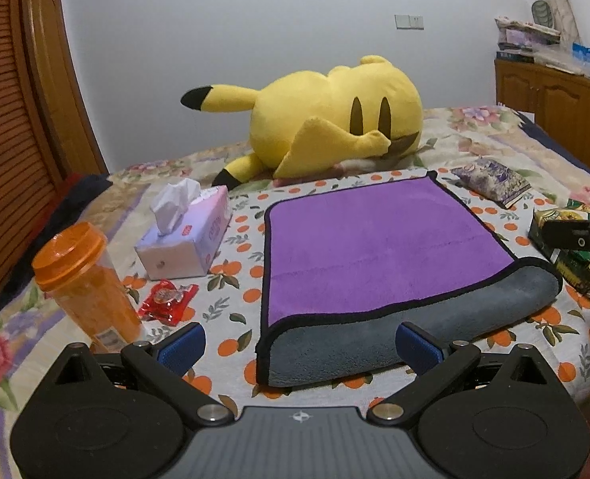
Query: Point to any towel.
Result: (x=379, y=251)
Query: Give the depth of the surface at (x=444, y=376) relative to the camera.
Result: around 2.8 in
